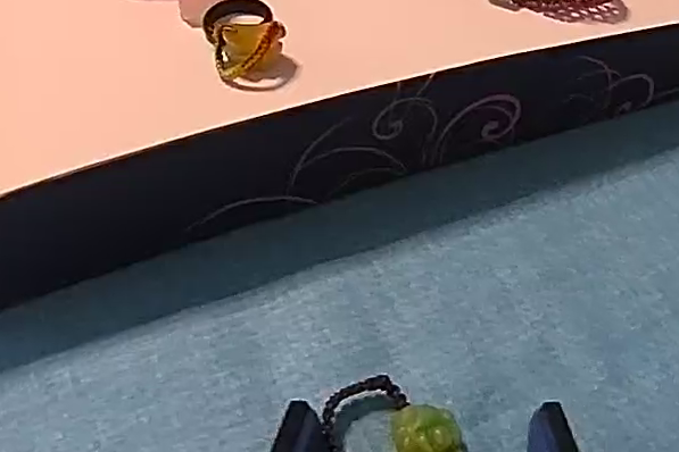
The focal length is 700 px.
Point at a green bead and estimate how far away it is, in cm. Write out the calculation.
Pixel: (427, 436)
Edge pixels: (393, 450), (461, 433)
Span in pixels = √((461 − 393)² + (450 − 433)²) = 70 px
Actual span ≈ 1.3 cm
Depth = focal length × actual span ÷ span in pixels = 700 × 1.3 ÷ 70 = 13.0 cm
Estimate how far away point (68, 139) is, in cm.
17.2
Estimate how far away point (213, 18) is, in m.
0.20
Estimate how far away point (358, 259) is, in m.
0.16
